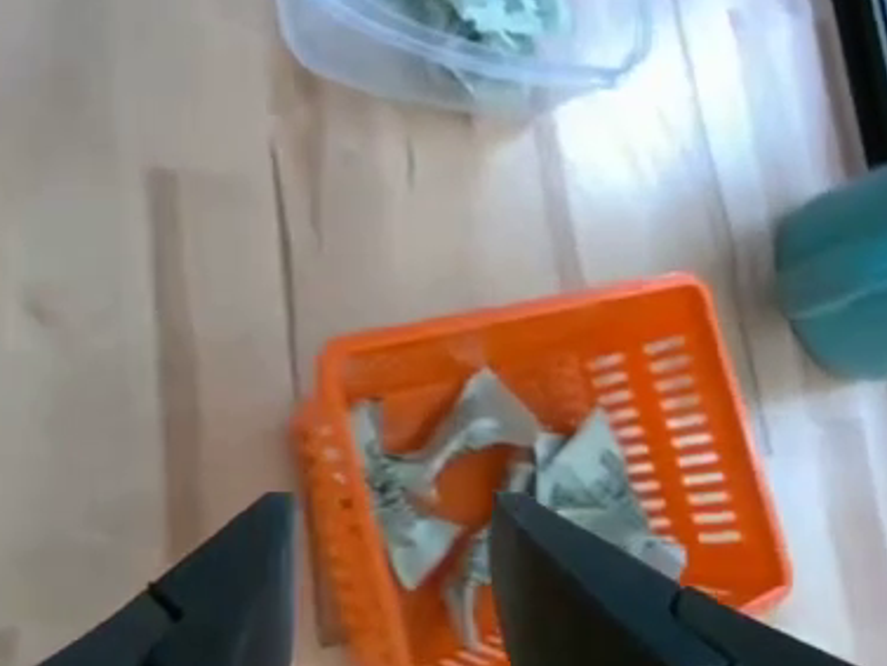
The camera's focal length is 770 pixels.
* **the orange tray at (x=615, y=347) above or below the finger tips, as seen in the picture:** above
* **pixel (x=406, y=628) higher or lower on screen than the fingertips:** lower
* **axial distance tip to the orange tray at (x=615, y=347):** 18 centimetres
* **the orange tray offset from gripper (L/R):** right: 9 centimetres
